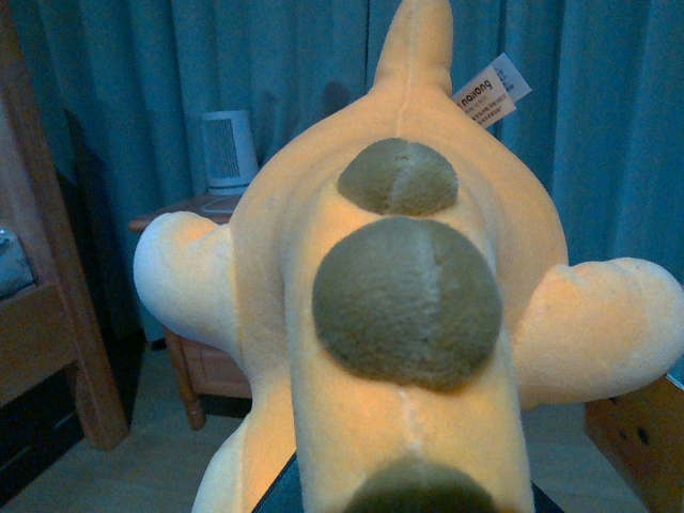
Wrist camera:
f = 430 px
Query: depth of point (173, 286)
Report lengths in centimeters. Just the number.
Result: 12.2
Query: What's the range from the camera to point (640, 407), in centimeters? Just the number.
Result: 11.6
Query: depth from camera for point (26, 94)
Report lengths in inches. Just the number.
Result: 27.5
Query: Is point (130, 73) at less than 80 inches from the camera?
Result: Yes
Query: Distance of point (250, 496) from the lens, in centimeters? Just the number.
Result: 9.8
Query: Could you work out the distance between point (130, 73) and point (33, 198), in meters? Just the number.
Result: 0.516
